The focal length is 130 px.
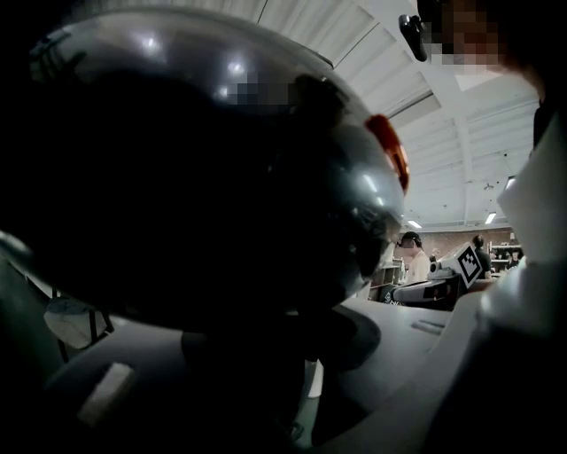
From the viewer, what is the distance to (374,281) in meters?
1.228

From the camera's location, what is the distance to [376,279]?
1.237 m
